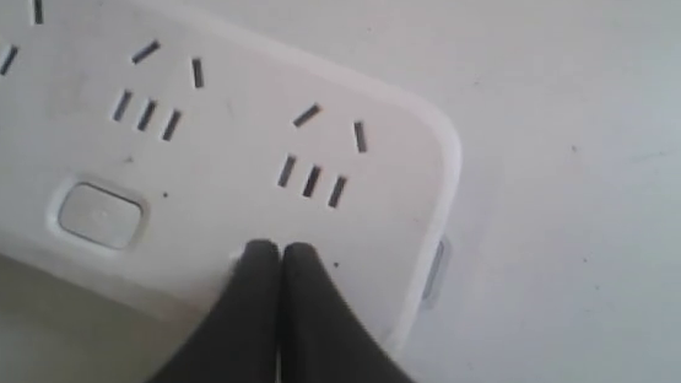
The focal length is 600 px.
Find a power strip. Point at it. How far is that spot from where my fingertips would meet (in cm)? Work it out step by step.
Where the fingertips would meet: at (284, 319), depth ≈ 12.0 cm
Power strip: at (107, 140), depth ≈ 12.1 cm
Forward = object depth - fingertip depth = 12.1 - 12.0 = 0.1 cm
Right of the fingertips ≈ -3.5 cm
Down from the fingertips ≈ -3.5 cm
Total distance = √(forward² + right² + down²) = √(0.1² + (-3.5)² + (-3.5)²) = 5.0 cm
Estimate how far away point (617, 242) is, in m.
0.167
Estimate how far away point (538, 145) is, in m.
0.175
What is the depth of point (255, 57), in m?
0.128
